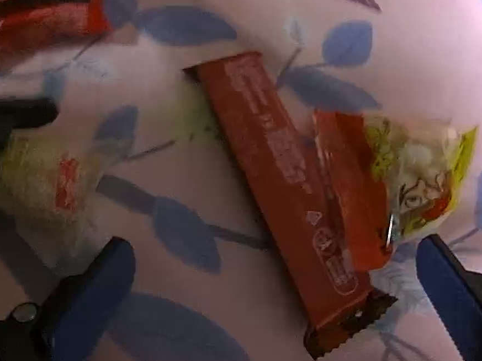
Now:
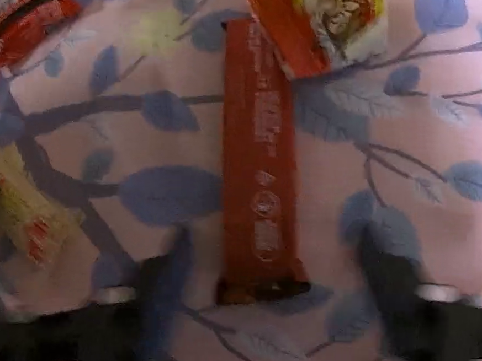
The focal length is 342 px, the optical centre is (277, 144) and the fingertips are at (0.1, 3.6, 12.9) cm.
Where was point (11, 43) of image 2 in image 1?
[11, 34]
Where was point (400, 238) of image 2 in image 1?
out of view
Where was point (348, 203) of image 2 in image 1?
out of view
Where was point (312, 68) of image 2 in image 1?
[372, 254]
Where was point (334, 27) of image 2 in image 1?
[406, 209]
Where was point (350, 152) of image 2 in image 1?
[374, 343]
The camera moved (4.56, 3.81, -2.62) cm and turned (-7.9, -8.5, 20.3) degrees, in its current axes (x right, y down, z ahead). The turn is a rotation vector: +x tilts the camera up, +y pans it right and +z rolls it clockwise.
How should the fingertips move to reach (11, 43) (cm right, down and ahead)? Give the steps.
Same point in image 1: (11, 34)
Lens distortion: too large to triangulate
Estimated depth ≈ 16.1 cm
Right of the camera ≈ -17.0 cm
Down from the camera ≈ -6.5 cm
From the fingertips = (right, down, depth) - fingertips = (-17.0, -6.5, 16.1) - (0.1, 3.6, 12.9) = (-17.1, -10.1, 3.2) cm
Between the fingers? no
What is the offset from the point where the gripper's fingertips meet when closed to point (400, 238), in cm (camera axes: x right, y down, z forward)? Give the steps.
Same point in image 1: out of view, so can't triangulate
Estimated depth ≈ 12.5 cm
Right of the camera ≈ 4.8 cm
Down from the camera ≈ 3.7 cm
From the fingertips = (right, down, depth) - fingertips = (4.8, 3.7, 12.5) - (0.1, 3.6, 12.9) = (4.7, 0.1, -0.4) cm
Between the fingers? maybe
